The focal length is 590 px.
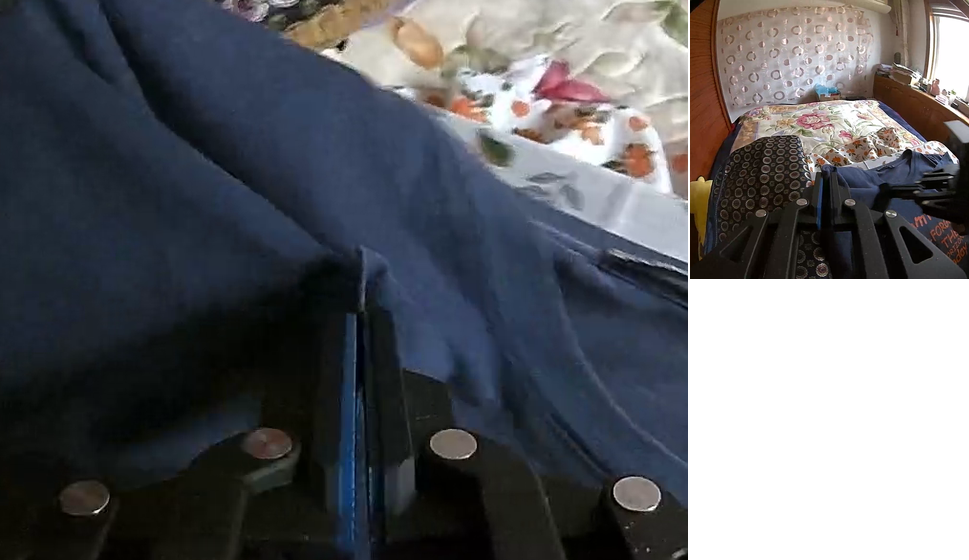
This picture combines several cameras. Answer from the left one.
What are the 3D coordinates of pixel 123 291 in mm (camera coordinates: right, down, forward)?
(-46, 3, 119)

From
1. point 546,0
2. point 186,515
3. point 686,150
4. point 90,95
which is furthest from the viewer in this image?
point 546,0

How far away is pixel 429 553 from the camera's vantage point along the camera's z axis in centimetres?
7.0

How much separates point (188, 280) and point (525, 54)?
56.0cm

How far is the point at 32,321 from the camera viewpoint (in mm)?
117

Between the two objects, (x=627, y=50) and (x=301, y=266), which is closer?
(x=301, y=266)

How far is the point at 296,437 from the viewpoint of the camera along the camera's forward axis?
8.1 centimetres

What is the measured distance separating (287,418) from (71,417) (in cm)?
6.5

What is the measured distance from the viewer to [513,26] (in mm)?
613

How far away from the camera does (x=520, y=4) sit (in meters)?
0.640

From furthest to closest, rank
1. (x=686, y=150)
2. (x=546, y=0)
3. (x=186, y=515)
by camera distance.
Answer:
(x=546, y=0) → (x=686, y=150) → (x=186, y=515)

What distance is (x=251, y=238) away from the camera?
0.392 feet

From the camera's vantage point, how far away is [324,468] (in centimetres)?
7.6

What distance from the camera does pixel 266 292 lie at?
0.121 m

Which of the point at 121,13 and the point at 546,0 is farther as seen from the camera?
the point at 546,0

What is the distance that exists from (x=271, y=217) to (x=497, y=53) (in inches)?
21.51

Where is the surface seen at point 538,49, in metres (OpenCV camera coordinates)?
(0.210, -0.241, 0.582)

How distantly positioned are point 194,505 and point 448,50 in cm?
61.2

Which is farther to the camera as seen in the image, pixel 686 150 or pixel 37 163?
pixel 686 150

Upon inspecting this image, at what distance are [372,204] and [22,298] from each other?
79 mm

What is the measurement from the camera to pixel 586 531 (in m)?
0.069

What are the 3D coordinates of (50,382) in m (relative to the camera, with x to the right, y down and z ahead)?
(-0.065, 0.025, 0.121)
